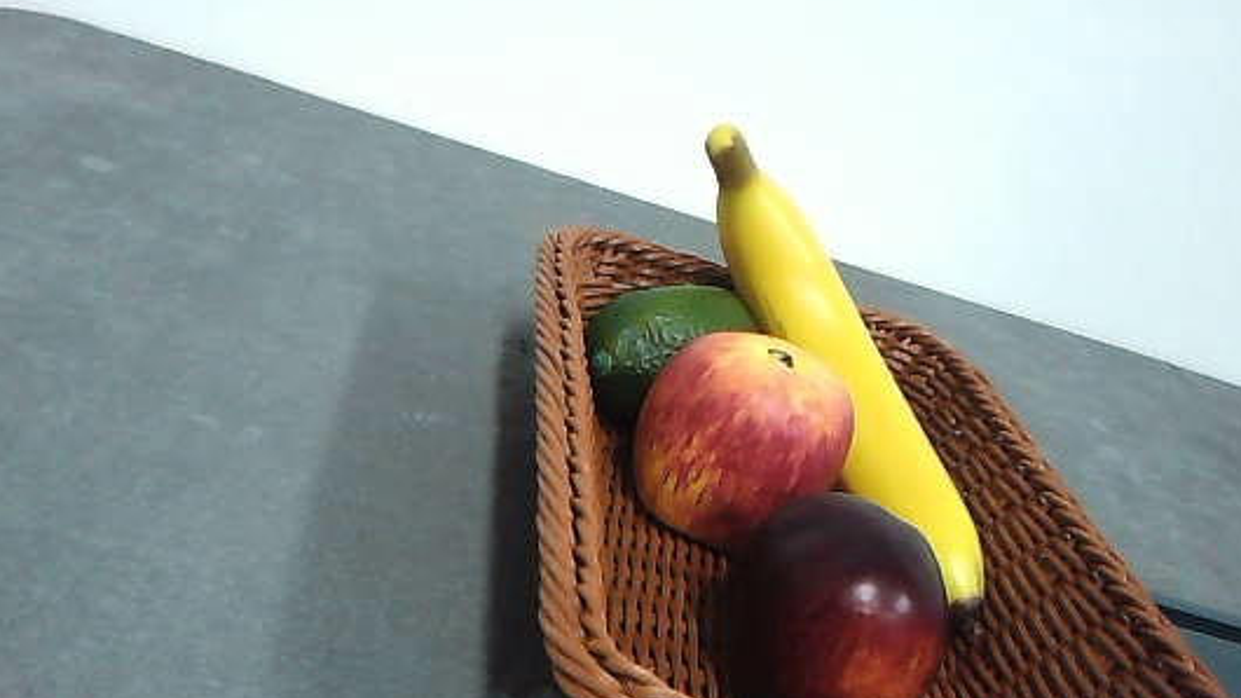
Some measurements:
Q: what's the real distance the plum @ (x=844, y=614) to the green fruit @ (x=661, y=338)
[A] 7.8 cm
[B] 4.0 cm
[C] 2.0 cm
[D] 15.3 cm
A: D
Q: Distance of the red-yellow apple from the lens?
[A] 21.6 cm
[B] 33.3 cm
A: B
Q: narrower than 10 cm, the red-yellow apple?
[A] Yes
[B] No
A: A
